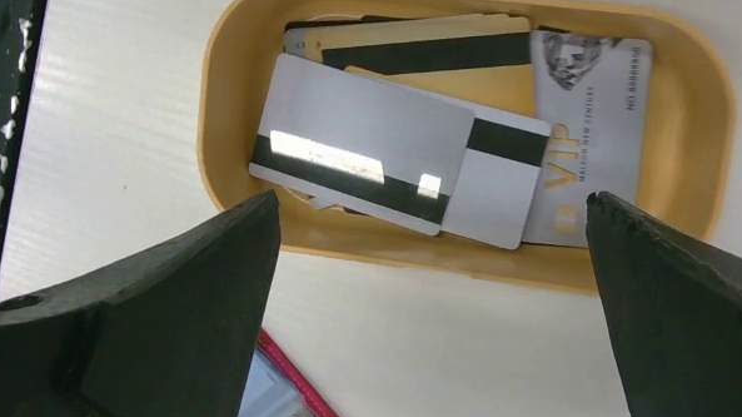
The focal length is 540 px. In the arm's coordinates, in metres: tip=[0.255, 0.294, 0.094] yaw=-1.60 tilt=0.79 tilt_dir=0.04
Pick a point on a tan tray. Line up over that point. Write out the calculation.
Tan tray: pixel (691, 94)
Going straight down, the gripper lands at: (444, 164)
Offset right in the image ≈ 0.095 m
Offset up in the image ≈ 0.030 m
Image right, in the arm's axes = (cos(yaw), sin(yaw)) = (cos(-1.60), sin(-1.60)) = (-0.029, -1.000)
Image up, in the arm's axes = (-sin(yaw), cos(yaw)) = (1.000, -0.029)
Move = offset right × image right + offset up × image up = 0.095 × (-0.029, -1.000) + 0.030 × (1.000, -0.029) = (0.027, -0.096) m
New position = tip + move = (0.255, 0.294) + (0.027, -0.096) = (0.282, 0.198) m
Length of the move = √(0.027² + (-0.096)²) = 0.100 m
Lined up before moving (within 0.02 m)? 0.100 ≥ 0.02, so no
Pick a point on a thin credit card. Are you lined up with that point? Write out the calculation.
Thin credit card: pixel (359, 142)
Going straight down, the gripper lands at: (444, 164)
Offset right in the image ≈ -0.035 m
Offset up in the image ≈ 0.009 m
Image right, in the arm's axes = (cos(yaw), sin(yaw)) = (cos(-1.60), sin(-1.60)) = (-0.029, -1.000)
Image up, in the arm's axes = (-sin(yaw), cos(yaw)) = (1.000, -0.029)
Move = offset right × image right + offset up × image up = -0.035 × (-0.029, -1.000) + 0.009 × (1.000, -0.029) = (0.010, 0.035) m
New position = tip + move = (0.255, 0.294) + (0.010, 0.035) = (0.265, 0.329) m
Length of the move = √(0.010² + 0.035²) = 0.036 m
Lined up (within 0.02 m)? 0.036 ≥ 0.02, so no
